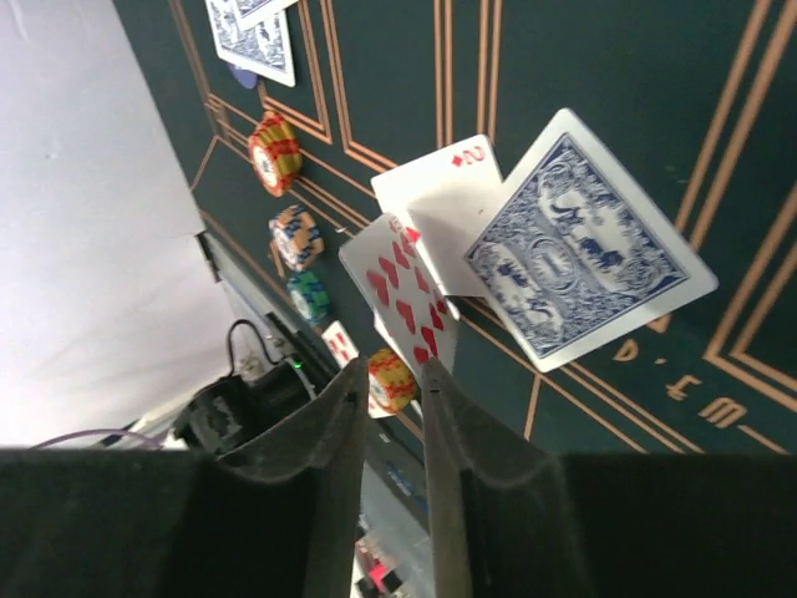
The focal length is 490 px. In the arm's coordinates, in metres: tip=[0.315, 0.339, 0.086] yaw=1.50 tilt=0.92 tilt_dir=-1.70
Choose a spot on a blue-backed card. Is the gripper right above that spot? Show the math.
Blue-backed card: at (579, 261)
Spot straight below the gripper: (538, 279)
Gap right in the picture: about 0.013 m
Gap up in the picture: about 0.017 m
Picture right, in the arm's axes = (cos(yaw), sin(yaw)) = (cos(1.50), sin(1.50)) = (0.071, 0.997)
Picture up, in the arm's axes = (-sin(yaw), cos(yaw)) = (-0.997, 0.071)
Move = gap right * picture right + gap up * picture up = 0.013 * (0.071, 0.997) + 0.017 * (-0.997, 0.071) = (-0.016, 0.014) m
Target = tip + move = (0.315, 0.339) + (-0.016, 0.014) = (0.299, 0.353) m
Length of the move = sqrt((-0.016)^2 + 0.014^2) = 0.021 m
Lined up (within 0.02 m)? 0.021 >= 0.02, so no
